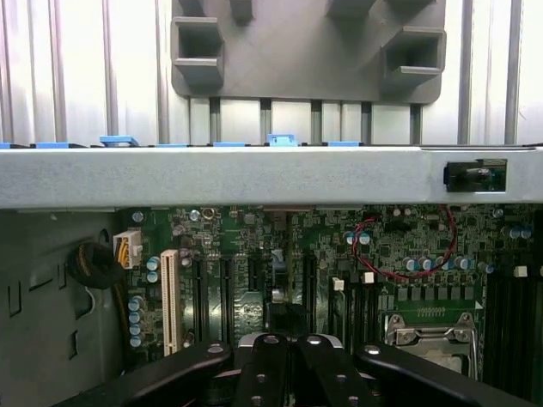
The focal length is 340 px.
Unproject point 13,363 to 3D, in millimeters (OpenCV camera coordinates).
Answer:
(-113, 70, 145)

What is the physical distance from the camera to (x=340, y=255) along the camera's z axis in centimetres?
25.4

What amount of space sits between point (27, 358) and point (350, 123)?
25.1 cm

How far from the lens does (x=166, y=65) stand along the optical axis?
0.855ft

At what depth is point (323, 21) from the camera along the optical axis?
0.847 feet

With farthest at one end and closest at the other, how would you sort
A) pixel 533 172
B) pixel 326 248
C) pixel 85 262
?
pixel 326 248, pixel 85 262, pixel 533 172

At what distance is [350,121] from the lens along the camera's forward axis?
0.886 feet

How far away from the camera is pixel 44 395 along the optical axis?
16.6cm

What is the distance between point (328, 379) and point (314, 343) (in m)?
0.02

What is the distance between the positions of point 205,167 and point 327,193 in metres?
0.04

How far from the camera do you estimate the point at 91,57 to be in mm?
257

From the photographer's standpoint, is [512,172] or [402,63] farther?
[402,63]

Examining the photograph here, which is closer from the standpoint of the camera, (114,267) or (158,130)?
(114,267)

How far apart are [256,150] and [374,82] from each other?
0.20 m

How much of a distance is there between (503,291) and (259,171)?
25.2cm

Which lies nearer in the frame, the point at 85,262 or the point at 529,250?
the point at 85,262

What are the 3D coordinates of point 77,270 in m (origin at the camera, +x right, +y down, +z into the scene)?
(-0.107, 0.037, 0.184)

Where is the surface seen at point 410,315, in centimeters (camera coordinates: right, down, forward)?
(10.7, 8.7, 25.8)

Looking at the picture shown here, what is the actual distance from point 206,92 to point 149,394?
0.22 meters

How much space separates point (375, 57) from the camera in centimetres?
26.2

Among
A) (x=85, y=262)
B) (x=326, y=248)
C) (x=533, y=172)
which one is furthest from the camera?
(x=326, y=248)

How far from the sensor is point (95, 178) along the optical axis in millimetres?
96

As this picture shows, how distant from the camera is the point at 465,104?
0.892 feet
